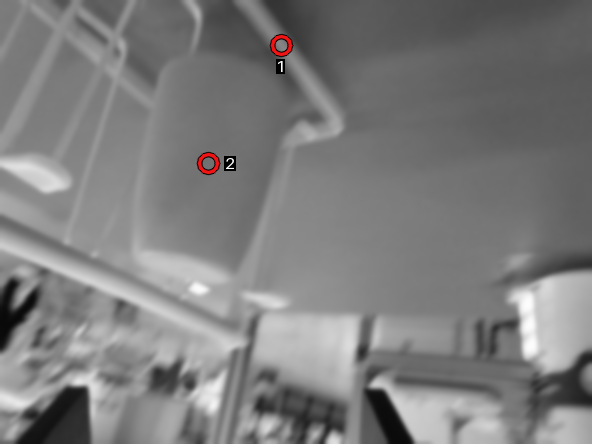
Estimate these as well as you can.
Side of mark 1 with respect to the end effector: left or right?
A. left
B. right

B

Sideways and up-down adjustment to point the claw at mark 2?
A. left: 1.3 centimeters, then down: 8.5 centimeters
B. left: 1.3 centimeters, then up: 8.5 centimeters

B

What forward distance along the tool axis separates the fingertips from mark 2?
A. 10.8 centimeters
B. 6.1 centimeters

B

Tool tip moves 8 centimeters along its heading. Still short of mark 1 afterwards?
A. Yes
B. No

A

